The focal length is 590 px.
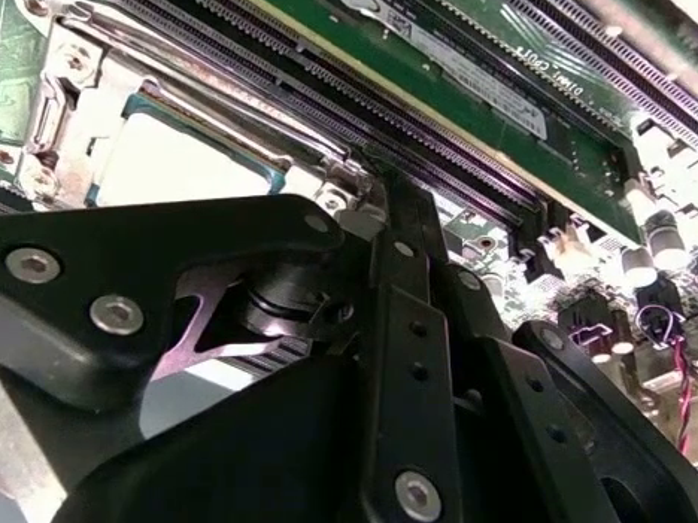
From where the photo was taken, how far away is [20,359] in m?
0.072

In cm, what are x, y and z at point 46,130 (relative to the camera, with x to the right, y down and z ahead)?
(-7.9, -3.4, 15.2)

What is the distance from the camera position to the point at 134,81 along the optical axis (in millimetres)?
136

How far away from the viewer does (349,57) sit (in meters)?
0.092

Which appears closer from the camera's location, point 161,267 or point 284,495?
point 284,495

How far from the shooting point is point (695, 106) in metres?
0.114

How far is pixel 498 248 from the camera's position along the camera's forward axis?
170mm

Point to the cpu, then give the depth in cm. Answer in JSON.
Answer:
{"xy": [184, 160], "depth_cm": 15.1}

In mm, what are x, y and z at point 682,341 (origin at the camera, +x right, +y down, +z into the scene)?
(90, 22, 159)

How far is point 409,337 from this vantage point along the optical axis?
0.091 m

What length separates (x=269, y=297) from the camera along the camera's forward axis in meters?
0.113

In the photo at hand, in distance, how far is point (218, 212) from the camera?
106 mm

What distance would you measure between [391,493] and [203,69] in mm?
106

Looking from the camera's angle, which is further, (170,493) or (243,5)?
(243,5)

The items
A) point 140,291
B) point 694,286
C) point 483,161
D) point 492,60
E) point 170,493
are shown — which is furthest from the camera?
point 694,286

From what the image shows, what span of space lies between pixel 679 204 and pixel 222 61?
0.117m

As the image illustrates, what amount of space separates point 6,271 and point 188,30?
2.95 inches

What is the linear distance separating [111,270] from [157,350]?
1.5 cm
